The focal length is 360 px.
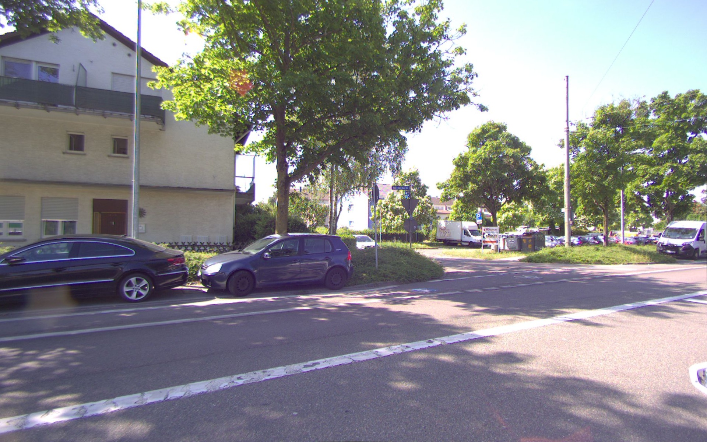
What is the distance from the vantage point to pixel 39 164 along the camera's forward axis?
15047mm

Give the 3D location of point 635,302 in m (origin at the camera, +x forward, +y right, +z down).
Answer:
(7.39, 5.69, 1.54)

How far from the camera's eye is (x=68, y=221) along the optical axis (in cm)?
1569

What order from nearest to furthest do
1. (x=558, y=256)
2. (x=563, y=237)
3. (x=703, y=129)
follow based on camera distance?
1. (x=558, y=256)
2. (x=563, y=237)
3. (x=703, y=129)

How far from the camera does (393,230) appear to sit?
51275mm

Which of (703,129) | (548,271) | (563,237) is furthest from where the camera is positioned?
(703,129)

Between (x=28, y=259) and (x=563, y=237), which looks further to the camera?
(x=563, y=237)

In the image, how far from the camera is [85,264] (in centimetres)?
735

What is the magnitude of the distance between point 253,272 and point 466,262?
12.1 metres

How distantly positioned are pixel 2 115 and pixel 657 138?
3863 centimetres

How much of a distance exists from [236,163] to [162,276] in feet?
39.1

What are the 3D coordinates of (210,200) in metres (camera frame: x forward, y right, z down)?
(17.55, -7.07, -1.06)

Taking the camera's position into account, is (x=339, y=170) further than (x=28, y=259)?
Yes

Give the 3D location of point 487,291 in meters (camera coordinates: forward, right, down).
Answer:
(8.73, 3.16, 1.56)

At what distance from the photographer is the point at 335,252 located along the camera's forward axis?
10140mm

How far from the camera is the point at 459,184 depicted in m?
27.6

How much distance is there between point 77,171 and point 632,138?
3031 cm

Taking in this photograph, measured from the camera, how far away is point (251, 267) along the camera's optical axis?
29.5 feet

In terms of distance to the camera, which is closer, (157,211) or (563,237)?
(157,211)

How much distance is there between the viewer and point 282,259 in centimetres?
936

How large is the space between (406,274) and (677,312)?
6752 mm

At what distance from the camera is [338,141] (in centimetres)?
1219

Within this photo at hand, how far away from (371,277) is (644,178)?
31866mm
